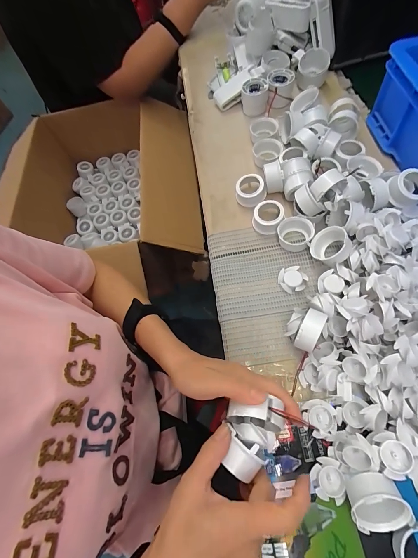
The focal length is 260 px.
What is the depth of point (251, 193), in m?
0.44
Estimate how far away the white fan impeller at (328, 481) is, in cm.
29.0
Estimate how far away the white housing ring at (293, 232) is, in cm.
41.3
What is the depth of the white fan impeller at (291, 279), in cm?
39.3
